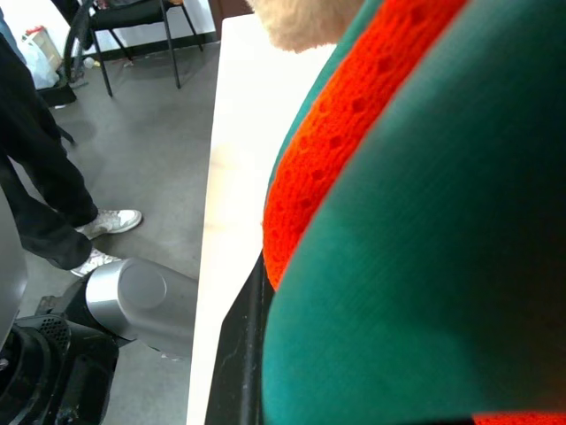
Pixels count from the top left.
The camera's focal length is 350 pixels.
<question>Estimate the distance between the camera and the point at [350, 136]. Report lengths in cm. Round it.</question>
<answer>~5 cm.</answer>
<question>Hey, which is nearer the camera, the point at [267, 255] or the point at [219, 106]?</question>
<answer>The point at [267, 255].</answer>
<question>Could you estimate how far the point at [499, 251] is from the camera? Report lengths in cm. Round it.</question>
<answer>~5 cm.</answer>
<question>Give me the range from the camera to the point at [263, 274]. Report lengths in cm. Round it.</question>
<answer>~7 cm.</answer>
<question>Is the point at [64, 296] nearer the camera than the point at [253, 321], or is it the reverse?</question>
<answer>The point at [253, 321].</answer>
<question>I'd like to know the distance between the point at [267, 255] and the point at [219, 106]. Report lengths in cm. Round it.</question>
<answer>~39 cm.</answer>
